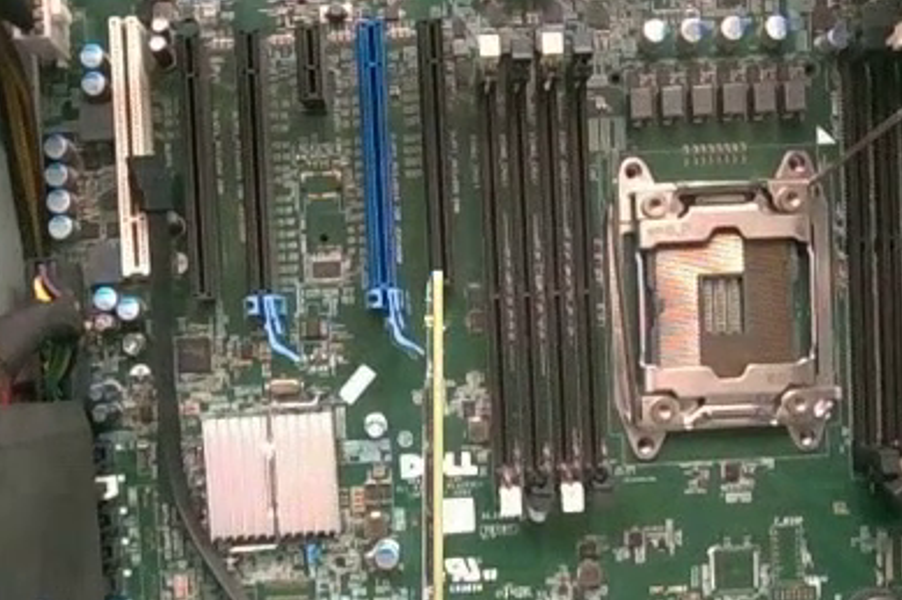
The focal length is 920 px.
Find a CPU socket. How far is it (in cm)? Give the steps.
Location: (719, 265)
Edges: (716, 182), (727, 428)
Size in pixels = √((727 − 716)² + (428 − 182)²) = 246 px
Real size ≈ 8.4 cm
Depth = focal length × real size ÷ size in pixels = 920 × 8.4 ÷ 246 = 31.4 cm
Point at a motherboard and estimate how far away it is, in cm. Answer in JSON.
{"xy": [585, 103], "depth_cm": 30.8}
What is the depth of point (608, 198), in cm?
31.4
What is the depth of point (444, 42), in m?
0.312
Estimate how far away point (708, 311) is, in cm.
31.3
